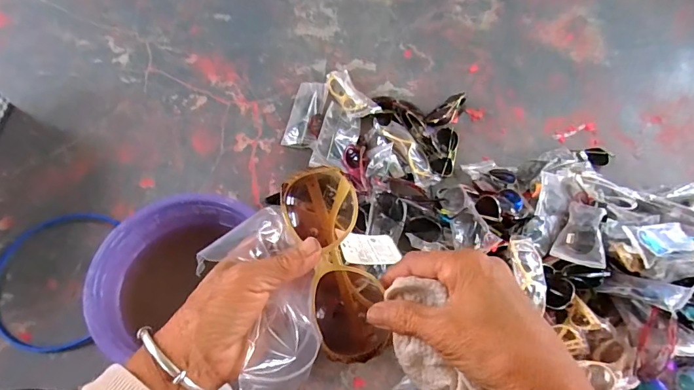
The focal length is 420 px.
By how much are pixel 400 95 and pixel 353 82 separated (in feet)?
0.40

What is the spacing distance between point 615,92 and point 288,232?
113.6 cm

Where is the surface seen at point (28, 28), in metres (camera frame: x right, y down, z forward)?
(-0.864, -0.452, 1.134)

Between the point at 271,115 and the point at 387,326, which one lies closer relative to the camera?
the point at 387,326

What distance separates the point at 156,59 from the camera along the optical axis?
106.9cm

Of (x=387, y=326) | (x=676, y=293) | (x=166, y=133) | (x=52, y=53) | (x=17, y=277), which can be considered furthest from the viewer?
(x=52, y=53)

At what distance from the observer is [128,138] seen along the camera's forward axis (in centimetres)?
93.9

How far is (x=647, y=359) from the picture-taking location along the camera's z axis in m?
0.65

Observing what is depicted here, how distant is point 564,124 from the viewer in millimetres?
1021

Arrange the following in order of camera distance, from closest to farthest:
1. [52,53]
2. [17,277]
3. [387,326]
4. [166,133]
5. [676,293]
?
[387,326]
[676,293]
[17,277]
[166,133]
[52,53]

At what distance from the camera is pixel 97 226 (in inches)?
31.68

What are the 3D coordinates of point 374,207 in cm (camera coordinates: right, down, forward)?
(5.4, 2.4, 81.5)

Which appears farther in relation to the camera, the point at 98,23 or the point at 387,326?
the point at 98,23

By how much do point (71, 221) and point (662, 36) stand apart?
1.57 m

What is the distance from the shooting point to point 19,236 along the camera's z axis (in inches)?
30.90

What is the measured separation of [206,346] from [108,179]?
76.3cm

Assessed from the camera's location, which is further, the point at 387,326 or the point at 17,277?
the point at 17,277

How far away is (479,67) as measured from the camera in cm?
109.5

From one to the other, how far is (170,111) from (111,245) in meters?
0.41

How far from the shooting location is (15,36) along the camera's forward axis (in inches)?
43.99

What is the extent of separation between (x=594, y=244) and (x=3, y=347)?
1.00 metres

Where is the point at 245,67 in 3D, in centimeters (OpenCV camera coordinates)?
(-25.8, -32.4, 106.0)

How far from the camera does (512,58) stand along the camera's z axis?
3.649 feet
